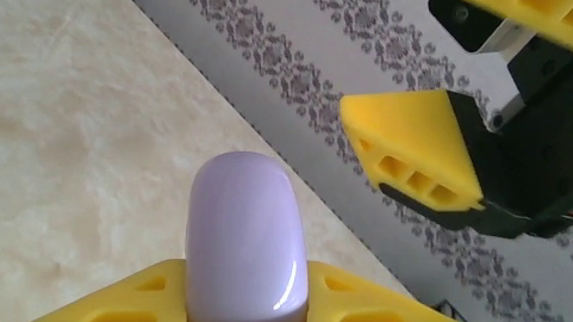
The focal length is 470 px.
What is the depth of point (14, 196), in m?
0.332
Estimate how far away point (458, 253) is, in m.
0.651
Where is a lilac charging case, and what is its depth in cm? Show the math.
Location: (243, 221)
Endpoints: (186, 275), (307, 275)
Apparent size = 307 − 186 = 121 px
True size ≈ 1.9 cm
Depth = focal length × true size / apparent size = 470 × 1.9 / 121 = 7.4 cm
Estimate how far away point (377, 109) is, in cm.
19.2
